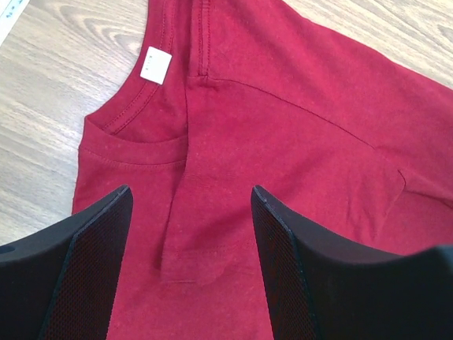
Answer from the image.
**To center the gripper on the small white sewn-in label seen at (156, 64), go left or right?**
Left, I think.

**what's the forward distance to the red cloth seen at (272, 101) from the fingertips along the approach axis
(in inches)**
Close to 5.2 in.

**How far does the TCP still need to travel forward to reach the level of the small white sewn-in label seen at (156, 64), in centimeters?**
14.3 cm in the pointing direction.

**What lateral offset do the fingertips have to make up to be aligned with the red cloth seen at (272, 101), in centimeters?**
It comes to 6.8 cm to the right.

